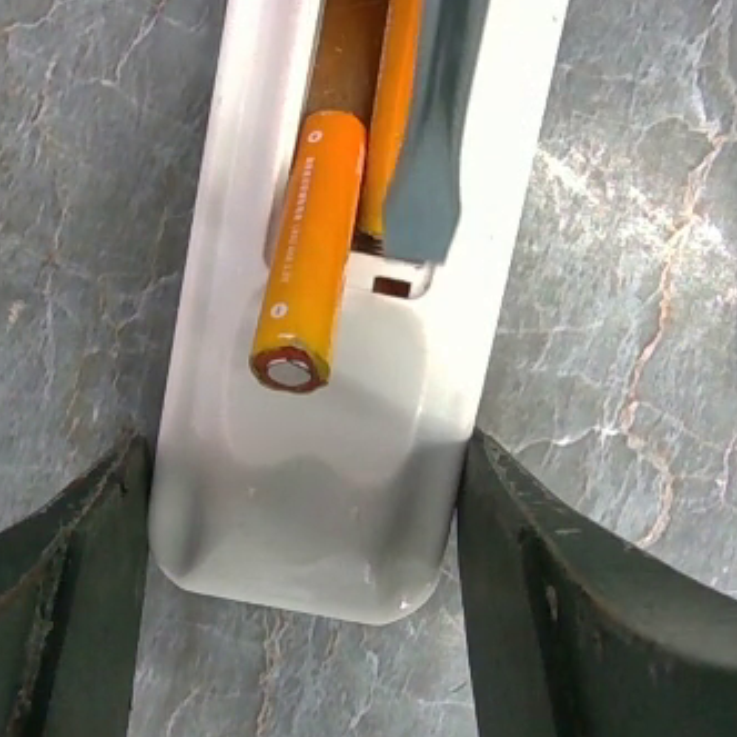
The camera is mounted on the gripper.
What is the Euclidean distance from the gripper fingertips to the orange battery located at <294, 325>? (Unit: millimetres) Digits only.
49
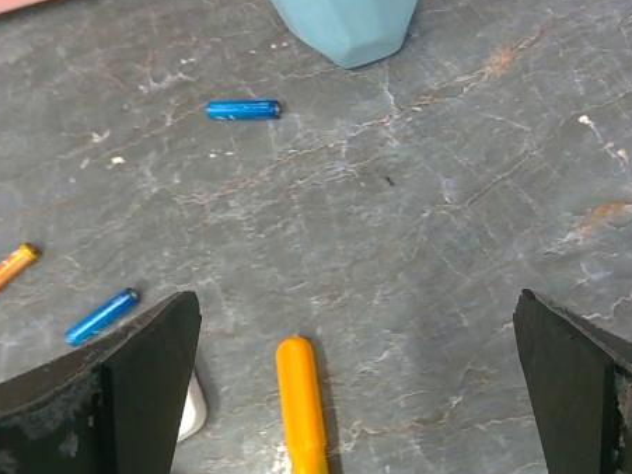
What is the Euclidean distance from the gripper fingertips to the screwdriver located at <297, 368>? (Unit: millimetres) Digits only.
110
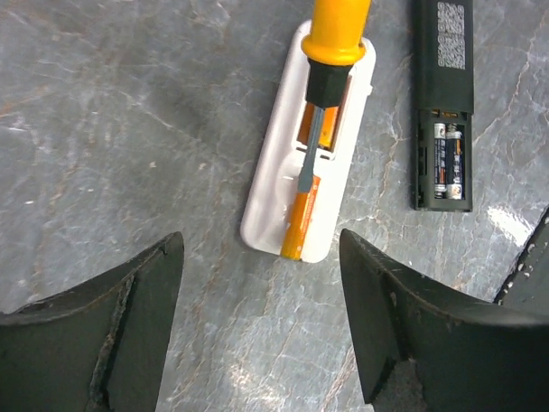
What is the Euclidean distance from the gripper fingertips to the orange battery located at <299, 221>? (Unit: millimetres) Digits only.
32
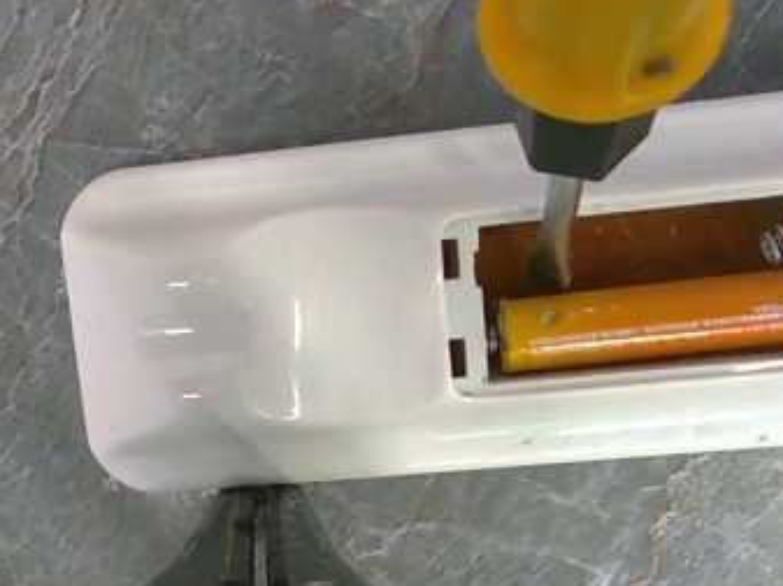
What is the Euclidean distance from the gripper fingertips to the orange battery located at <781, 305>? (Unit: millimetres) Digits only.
82
